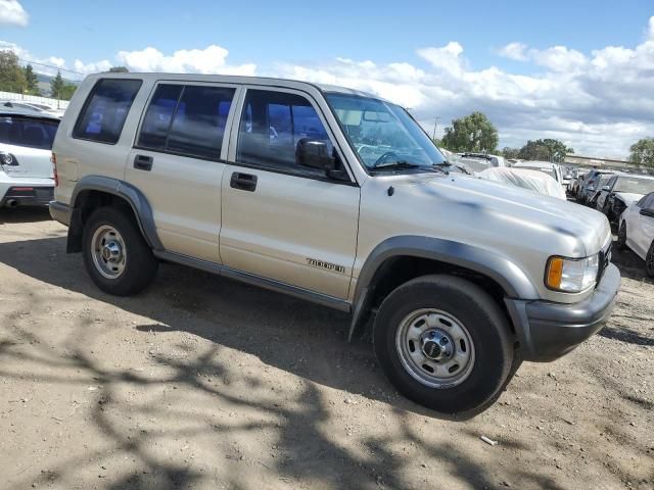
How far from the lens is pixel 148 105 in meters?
4.73

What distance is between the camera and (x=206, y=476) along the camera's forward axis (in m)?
2.74

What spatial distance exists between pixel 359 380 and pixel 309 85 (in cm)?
218

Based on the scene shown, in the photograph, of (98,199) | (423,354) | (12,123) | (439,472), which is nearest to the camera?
(439,472)

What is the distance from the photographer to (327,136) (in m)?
3.86

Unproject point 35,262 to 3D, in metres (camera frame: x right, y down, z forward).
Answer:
(-3.18, 0.19, 5.97)

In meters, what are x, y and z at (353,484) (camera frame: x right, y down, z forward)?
(0.13, 1.22, 2.78)

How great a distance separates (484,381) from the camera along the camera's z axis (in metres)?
3.34

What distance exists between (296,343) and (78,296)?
216cm

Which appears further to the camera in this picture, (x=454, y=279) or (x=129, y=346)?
(x=129, y=346)

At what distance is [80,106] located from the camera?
5.18 m

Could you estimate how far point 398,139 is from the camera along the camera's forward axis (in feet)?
14.3

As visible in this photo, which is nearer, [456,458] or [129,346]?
[456,458]

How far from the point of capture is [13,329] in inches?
166

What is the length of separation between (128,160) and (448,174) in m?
2.72

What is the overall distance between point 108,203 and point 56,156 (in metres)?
0.74

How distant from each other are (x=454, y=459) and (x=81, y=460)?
1983 millimetres

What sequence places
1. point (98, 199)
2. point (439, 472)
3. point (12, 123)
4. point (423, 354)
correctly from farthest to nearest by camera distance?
point (12, 123), point (98, 199), point (423, 354), point (439, 472)

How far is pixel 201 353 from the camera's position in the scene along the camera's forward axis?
13.4ft

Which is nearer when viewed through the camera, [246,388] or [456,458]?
[456,458]

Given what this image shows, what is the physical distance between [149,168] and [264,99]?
1202 mm

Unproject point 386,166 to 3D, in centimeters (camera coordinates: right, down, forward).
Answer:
(43, -56, 393)

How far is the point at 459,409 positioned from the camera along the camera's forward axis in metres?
3.48
